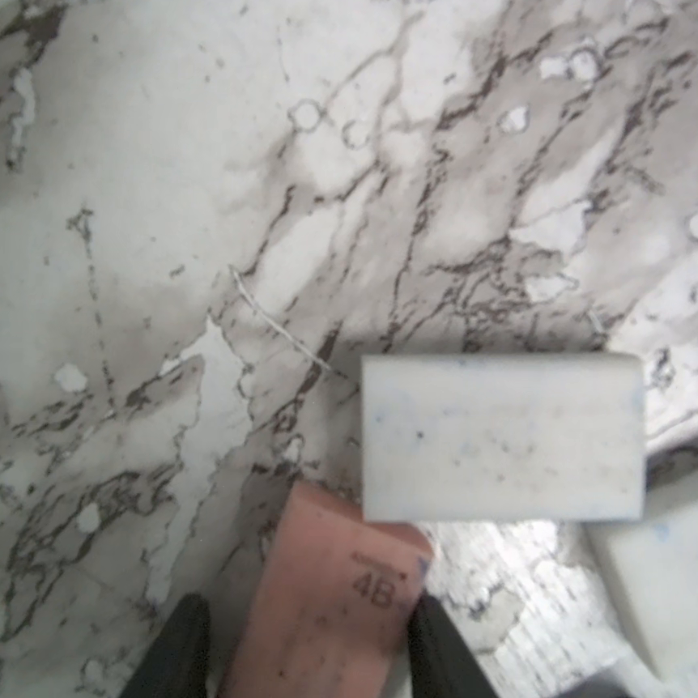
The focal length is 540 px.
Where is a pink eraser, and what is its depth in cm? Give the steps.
Pixel: (338, 591)
Edges: (248, 618), (388, 670)
Apparent span = sqrt((388 - 248)^2 + (670 - 618)^2) = 149 px
Real span ≈ 2.2 cm
Depth = focal length * real span / apparent span = 540 * 2.2 / 149 = 8.0 cm
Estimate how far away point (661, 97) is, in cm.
8.4
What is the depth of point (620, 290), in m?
0.086
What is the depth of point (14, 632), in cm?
9.0
